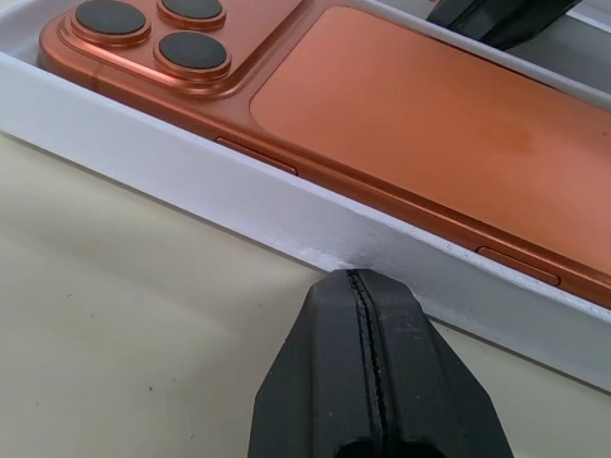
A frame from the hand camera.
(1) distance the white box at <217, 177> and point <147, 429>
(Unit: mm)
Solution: 46 millimetres
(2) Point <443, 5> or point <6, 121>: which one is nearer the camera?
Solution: Point <6, 121>
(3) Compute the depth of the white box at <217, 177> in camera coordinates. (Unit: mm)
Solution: 95 millimetres
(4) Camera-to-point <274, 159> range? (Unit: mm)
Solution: 94 millimetres
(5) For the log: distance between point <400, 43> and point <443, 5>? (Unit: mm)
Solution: 38 millimetres
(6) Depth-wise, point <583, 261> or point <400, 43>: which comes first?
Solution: Point <583, 261>
